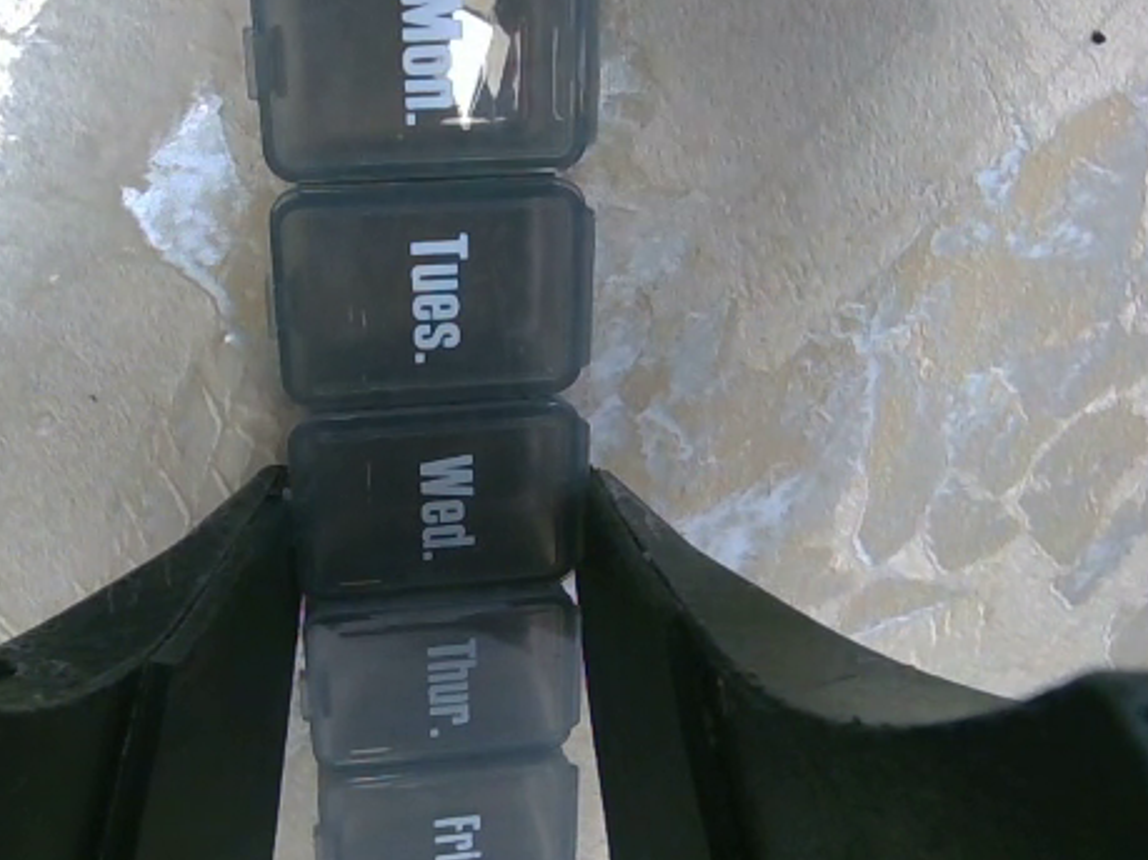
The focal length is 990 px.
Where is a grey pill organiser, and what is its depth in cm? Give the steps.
Pixel: (411, 48)
Endpoints: (248, 54), (593, 50)
Apparent span = √((593 − 248)² + (54 − 50)²) = 345 px
True span ≈ 3.9 cm
Depth = focal length × true span ÷ apparent span = 990 × 3.9 ÷ 345 = 11.2 cm
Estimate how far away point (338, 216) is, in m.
0.115
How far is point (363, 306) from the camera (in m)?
0.118
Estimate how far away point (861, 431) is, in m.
0.161
